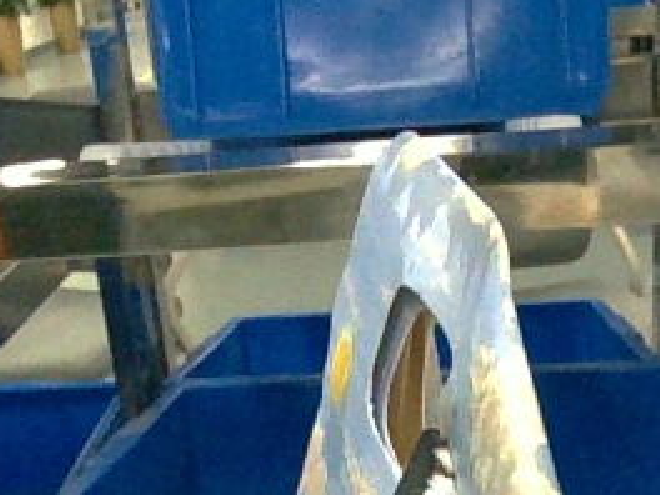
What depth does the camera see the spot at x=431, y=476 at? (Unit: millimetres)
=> 82 millimetres
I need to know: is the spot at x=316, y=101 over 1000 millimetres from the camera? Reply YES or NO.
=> NO
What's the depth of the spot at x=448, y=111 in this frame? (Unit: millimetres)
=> 714 millimetres
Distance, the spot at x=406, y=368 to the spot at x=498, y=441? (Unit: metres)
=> 0.05 metres
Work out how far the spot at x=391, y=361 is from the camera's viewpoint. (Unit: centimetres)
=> 13 centimetres
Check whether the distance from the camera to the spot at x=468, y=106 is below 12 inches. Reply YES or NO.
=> NO
